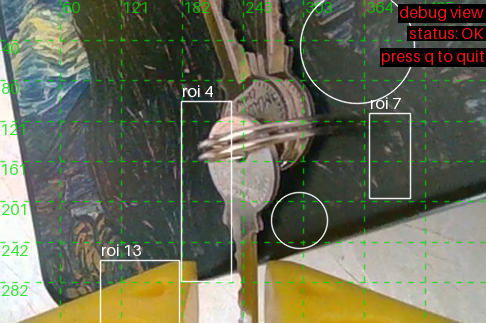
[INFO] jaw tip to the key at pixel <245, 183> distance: 2.0 cm
